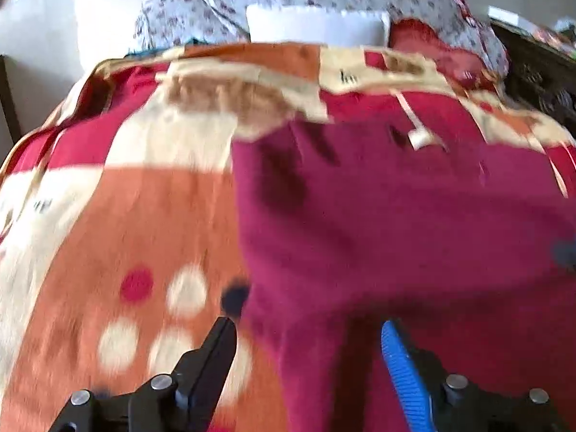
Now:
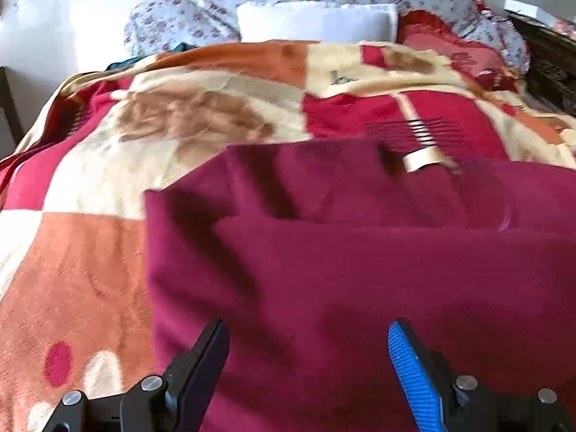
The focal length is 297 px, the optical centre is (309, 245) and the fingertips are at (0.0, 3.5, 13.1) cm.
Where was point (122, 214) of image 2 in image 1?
[196, 165]
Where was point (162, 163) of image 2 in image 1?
[229, 129]
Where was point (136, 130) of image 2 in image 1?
[189, 105]
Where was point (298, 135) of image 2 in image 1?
[325, 118]
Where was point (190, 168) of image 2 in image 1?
[258, 132]
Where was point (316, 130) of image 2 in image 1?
[337, 116]
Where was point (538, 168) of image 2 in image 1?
[509, 150]
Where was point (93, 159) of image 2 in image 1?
[158, 124]
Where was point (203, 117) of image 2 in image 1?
[248, 99]
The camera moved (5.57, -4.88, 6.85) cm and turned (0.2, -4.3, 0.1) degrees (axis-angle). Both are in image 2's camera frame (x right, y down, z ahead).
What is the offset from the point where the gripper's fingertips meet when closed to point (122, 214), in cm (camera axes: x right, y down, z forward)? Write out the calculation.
Same point in image 1: (196, 165)
Lens distortion: too large to triangulate
Estimated depth ≈ 19.1 cm
Right of the camera ≈ -14.1 cm
Down from the camera ≈ -2.3 cm
From the fingertips = (right, down, depth) − fingertips = (-14.1, -2.3, 19.1) − (0.0, 3.5, 13.1) = (-14.1, -5.8, 6.0) cm
Is that point where the fingertips would close? no
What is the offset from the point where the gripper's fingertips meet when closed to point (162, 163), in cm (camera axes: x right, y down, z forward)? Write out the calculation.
Same point in image 1: (229, 129)
Lens distortion: too large to triangulate
Estimated depth ≈ 20.4 cm
Right of the camera ≈ -11.4 cm
Down from the camera ≈ -6.3 cm
From the fingertips = (right, down, depth) − fingertips = (-11.4, -6.3, 20.4) − (0.0, 3.5, 13.1) = (-11.4, -9.8, 7.3) cm
Is that point where the fingertips would close? no
